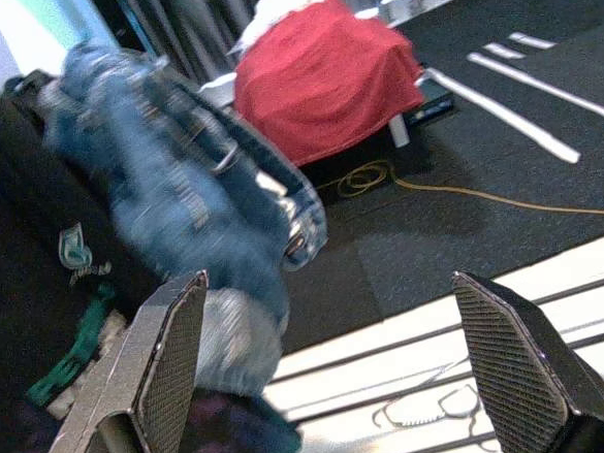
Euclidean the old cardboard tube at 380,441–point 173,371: Not in the image.
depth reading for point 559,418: 3 inches.
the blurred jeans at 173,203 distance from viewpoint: 9 inches.
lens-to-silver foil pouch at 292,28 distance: No silver foil pouch in view.
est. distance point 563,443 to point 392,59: 52 inches.
